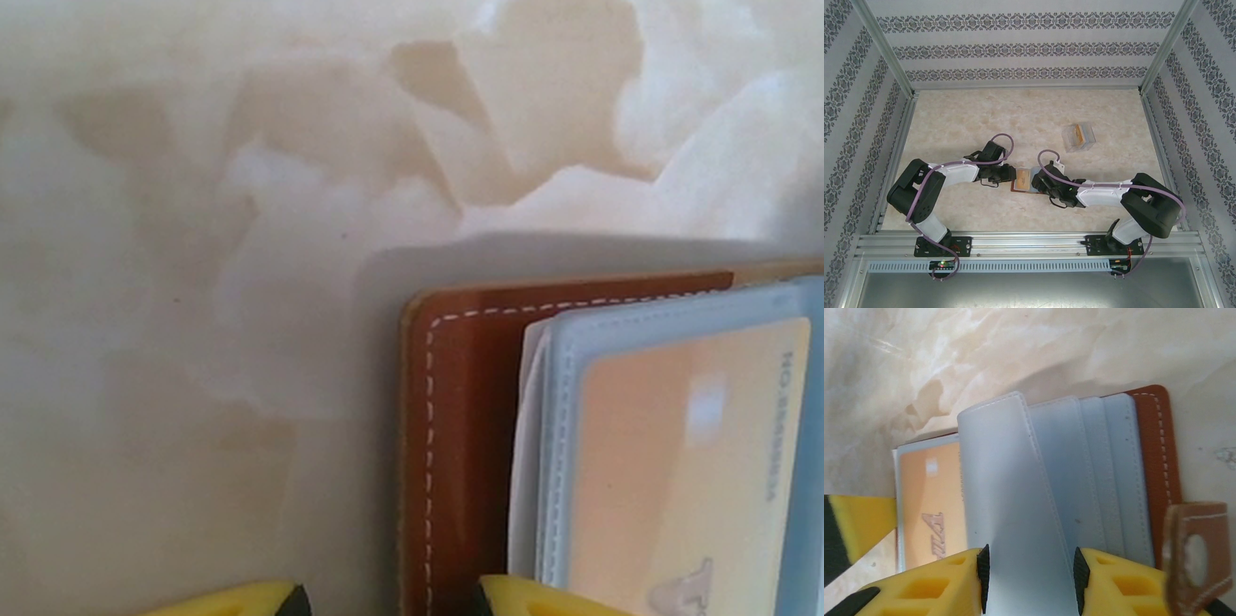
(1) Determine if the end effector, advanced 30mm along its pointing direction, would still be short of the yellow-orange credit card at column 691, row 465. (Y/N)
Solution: N
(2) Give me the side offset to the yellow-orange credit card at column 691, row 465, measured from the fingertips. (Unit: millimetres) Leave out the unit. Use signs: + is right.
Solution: 43
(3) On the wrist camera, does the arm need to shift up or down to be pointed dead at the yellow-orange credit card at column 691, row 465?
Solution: up
